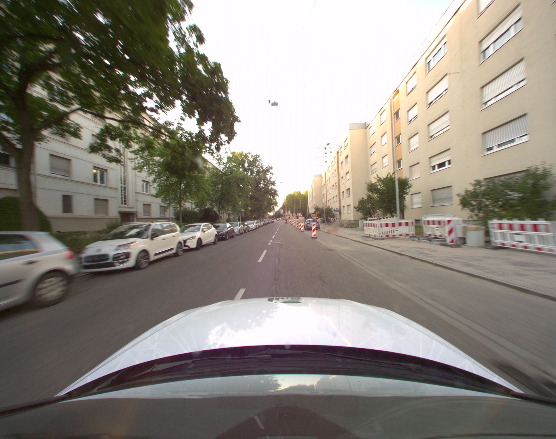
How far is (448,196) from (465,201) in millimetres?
6072

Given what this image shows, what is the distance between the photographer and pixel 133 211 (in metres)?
24.3

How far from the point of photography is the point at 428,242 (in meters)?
10.3

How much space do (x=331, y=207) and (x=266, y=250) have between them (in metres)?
39.0

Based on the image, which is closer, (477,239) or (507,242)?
(507,242)

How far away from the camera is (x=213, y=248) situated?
11426 millimetres

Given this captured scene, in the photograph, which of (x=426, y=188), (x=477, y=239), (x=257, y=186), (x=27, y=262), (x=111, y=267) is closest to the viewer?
(x=27, y=262)

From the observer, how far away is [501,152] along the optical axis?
1154 cm

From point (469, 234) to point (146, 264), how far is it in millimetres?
12916

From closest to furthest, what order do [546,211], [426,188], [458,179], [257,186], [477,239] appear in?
[477,239], [546,211], [458,179], [426,188], [257,186]

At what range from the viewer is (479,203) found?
35.1ft

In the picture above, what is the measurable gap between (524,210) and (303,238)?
1156cm

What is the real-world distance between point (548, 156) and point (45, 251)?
1782cm

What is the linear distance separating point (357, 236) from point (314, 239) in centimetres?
311

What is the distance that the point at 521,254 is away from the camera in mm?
6720

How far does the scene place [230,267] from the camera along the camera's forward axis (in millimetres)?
6617

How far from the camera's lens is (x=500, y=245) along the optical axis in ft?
26.3

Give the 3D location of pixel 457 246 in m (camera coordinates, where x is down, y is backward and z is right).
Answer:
(1.18, -8.79, 7.41)

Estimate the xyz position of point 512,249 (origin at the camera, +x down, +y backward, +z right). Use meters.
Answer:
(1.12, -7.61, 8.45)

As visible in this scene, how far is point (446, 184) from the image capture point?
15834 mm

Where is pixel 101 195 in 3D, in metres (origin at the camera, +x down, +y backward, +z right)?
(-2.23, -20.49, -17.71)

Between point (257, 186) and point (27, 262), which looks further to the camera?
point (257, 186)

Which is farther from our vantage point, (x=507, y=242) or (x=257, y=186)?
(x=257, y=186)
